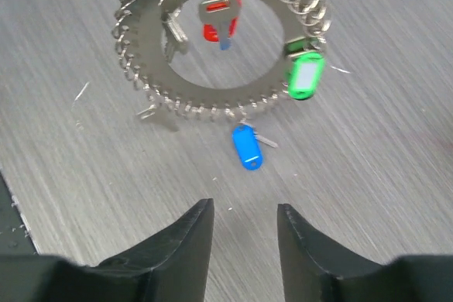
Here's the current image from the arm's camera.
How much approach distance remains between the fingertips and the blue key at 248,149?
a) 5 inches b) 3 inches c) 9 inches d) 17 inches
a
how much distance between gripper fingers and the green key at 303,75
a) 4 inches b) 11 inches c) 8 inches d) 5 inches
d
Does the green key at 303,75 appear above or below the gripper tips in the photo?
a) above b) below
a
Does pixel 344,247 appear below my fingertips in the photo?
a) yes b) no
a
